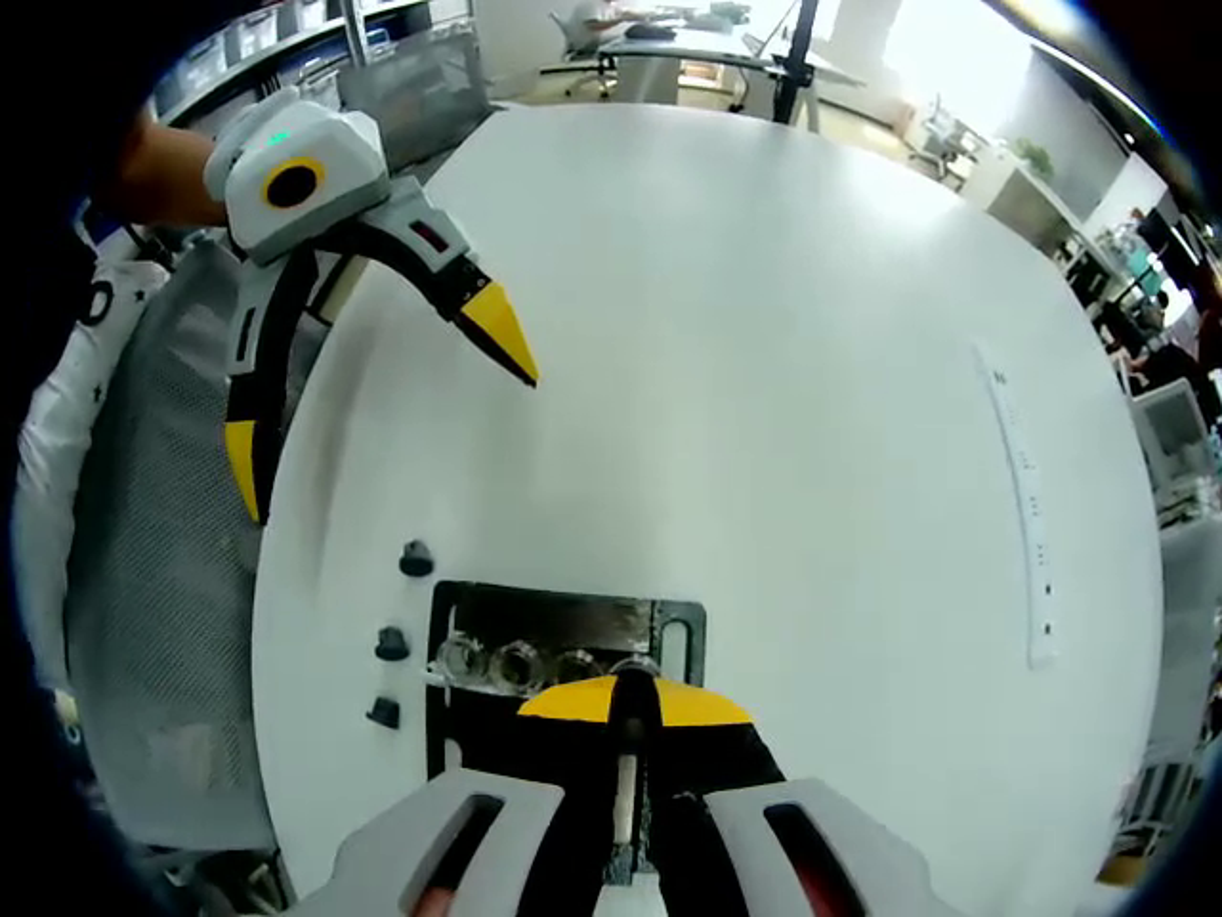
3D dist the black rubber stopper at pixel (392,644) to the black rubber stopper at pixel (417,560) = 0.047 metres.
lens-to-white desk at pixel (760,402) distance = 0.236 metres.
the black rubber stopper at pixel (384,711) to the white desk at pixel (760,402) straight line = 0.281 metres.
